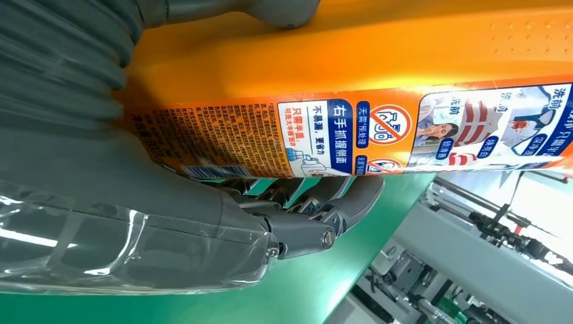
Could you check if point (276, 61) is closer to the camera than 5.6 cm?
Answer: No
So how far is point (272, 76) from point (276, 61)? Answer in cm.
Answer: 0.5 cm
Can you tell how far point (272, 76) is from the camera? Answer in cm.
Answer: 11.1 cm
